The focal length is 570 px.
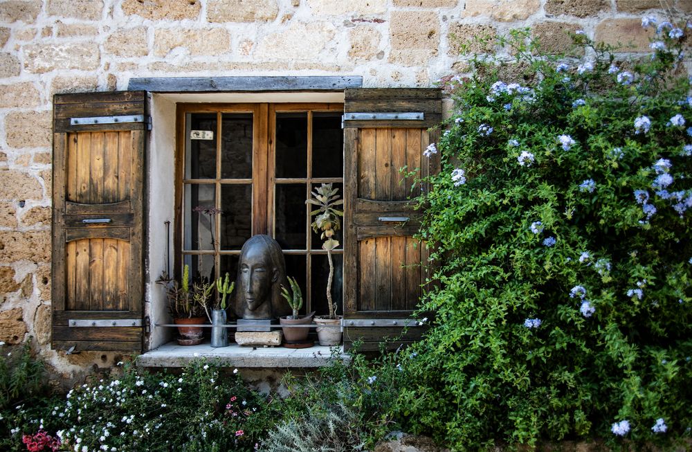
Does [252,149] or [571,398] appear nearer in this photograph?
[571,398]

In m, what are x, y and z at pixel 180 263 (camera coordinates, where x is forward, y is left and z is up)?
(4.03, 1.18, -0.27)

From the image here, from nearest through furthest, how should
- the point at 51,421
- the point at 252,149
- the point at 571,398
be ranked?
the point at 571,398
the point at 51,421
the point at 252,149

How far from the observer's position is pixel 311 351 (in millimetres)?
3625

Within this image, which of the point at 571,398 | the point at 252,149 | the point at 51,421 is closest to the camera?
the point at 571,398

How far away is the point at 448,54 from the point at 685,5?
1.52 meters

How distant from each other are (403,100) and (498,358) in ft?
5.60

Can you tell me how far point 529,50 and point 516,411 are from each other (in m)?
2.22

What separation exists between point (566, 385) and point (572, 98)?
1569 mm

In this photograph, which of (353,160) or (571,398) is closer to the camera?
(571,398)

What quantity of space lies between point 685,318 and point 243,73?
9.55 feet

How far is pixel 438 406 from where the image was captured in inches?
113

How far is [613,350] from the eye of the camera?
2.61 meters

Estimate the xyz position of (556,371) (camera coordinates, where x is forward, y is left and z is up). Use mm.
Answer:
(2789, -1034, -715)

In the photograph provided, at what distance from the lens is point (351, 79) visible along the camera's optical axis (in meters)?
3.66

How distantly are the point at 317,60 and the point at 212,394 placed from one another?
86.1 inches

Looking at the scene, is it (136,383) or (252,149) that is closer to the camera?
(136,383)

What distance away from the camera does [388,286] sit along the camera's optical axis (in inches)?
139

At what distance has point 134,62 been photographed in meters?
3.77

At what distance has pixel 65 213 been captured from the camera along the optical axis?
3656 millimetres

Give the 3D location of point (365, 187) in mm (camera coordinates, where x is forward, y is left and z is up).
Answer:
(3594, -121, 241)

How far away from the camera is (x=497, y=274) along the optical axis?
300cm

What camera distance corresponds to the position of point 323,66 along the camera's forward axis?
12.1ft
